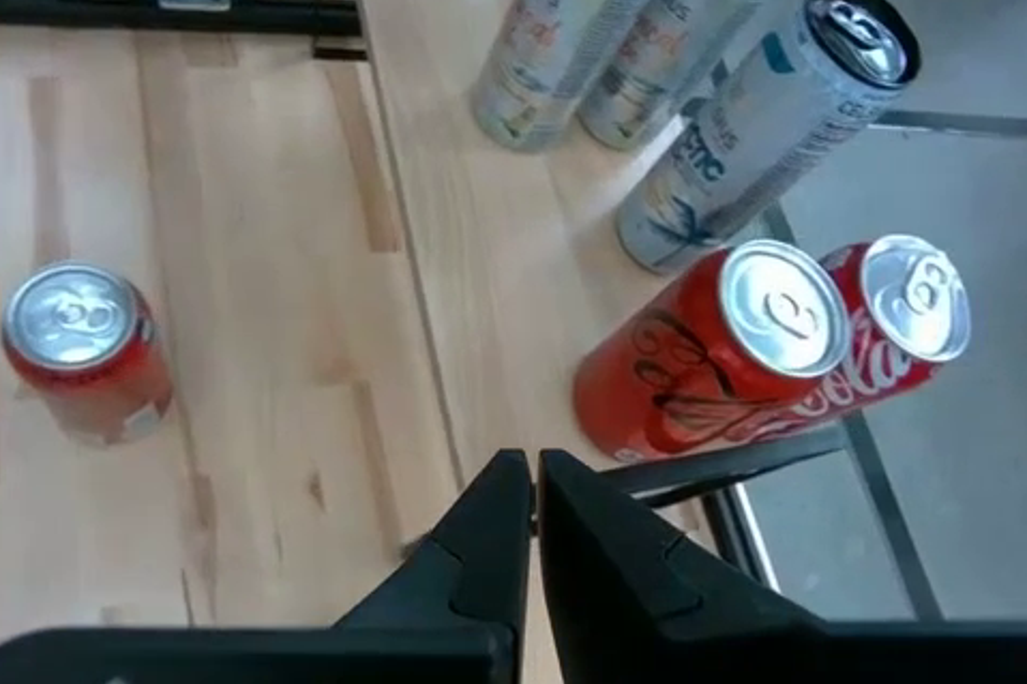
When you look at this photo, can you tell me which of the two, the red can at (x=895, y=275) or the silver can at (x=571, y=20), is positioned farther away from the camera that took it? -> The silver can, I'd say.
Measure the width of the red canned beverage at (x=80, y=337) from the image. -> My estimate is 6.0 cm.
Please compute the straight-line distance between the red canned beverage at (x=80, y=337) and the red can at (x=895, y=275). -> Best guess: 34.4 cm.
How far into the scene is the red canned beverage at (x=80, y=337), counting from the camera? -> The depth is 31.1 cm.
